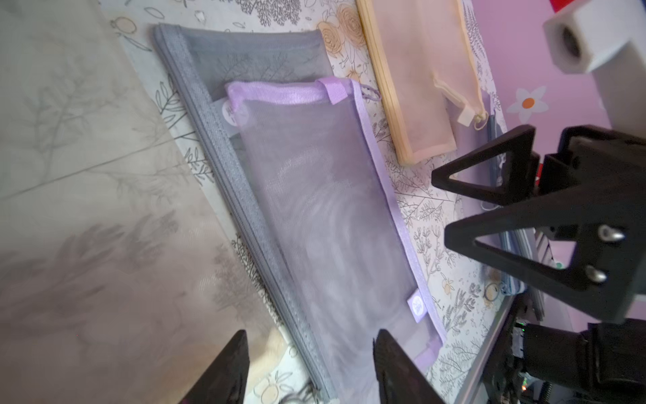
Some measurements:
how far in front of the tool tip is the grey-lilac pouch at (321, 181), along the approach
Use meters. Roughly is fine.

0.10 meters

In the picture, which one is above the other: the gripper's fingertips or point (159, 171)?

point (159, 171)

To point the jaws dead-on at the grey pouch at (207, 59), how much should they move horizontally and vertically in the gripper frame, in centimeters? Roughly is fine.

7 centimeters left; 10 centimeters up

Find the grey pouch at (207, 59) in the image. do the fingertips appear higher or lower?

lower

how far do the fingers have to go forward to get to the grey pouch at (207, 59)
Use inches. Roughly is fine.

4 inches

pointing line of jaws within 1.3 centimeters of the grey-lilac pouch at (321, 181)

no

